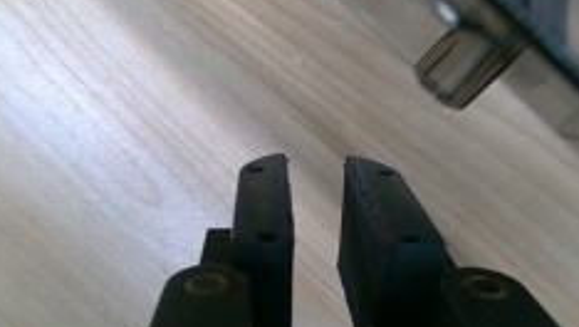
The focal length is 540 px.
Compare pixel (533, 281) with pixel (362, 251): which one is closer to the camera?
pixel (362, 251)

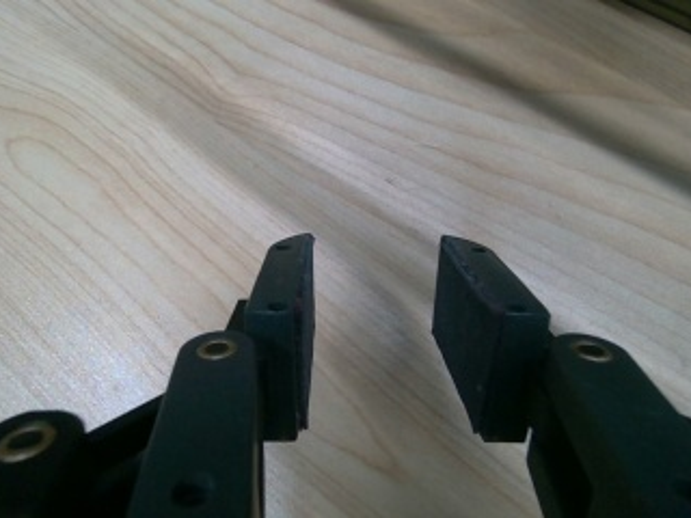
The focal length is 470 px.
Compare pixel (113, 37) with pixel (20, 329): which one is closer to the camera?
pixel (20, 329)

